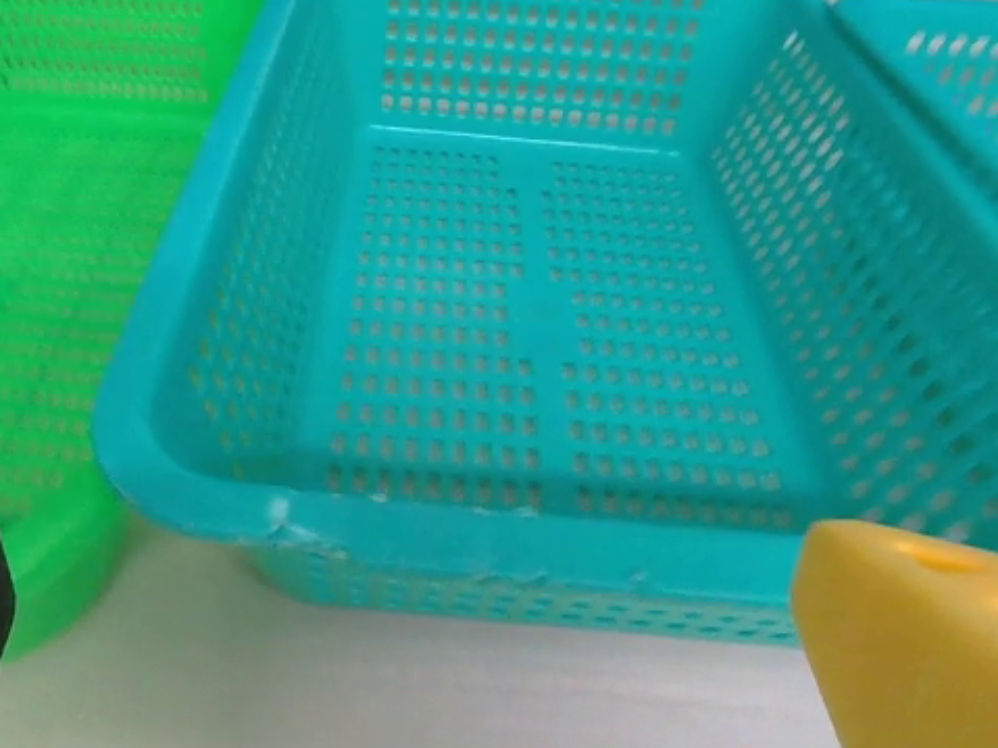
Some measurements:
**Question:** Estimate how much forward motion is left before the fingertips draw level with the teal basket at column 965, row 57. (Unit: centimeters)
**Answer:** It's 32.1 cm.

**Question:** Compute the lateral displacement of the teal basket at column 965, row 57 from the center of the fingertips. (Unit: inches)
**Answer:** Roughly 10.7 in to the right for the teal basket at column 965, row 57.

